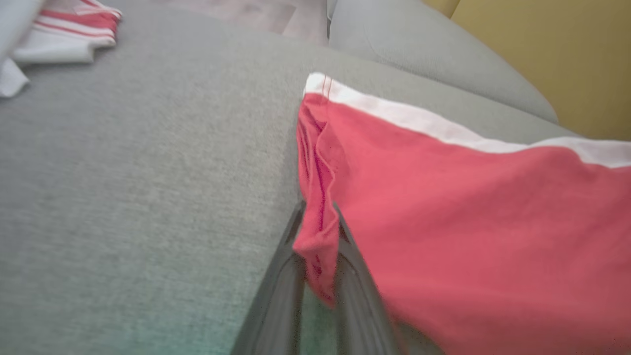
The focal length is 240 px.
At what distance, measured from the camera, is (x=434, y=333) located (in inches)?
3.84

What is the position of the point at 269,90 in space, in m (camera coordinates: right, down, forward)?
(-0.036, -0.076, 0.187)

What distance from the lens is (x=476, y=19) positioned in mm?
1065

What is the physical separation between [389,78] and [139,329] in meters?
0.299

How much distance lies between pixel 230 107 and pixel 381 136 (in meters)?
0.106

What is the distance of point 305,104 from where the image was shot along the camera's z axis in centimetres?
16.5

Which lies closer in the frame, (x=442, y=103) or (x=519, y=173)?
(x=519, y=173)

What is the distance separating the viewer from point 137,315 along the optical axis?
0.084 m

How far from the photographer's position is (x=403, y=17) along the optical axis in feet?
2.293

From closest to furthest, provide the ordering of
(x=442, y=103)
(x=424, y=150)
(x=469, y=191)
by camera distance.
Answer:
(x=469, y=191), (x=424, y=150), (x=442, y=103)

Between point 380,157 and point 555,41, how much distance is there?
95.5 cm

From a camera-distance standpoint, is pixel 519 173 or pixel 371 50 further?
pixel 371 50

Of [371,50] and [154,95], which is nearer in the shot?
[154,95]

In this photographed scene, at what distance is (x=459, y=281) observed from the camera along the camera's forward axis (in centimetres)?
11.3

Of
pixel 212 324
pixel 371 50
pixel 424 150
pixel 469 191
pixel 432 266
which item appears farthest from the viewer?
pixel 371 50

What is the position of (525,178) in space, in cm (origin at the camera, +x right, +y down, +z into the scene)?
(14.0, -0.7, 15.6)

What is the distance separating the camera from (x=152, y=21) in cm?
23.1

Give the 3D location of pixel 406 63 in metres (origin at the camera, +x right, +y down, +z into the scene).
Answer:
(0.190, -0.259, 0.495)

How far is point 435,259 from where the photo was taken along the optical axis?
118 mm

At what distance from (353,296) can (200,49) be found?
0.238m

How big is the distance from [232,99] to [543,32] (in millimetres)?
1055

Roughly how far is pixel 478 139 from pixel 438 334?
16.0 centimetres

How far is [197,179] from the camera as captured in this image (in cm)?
12.1
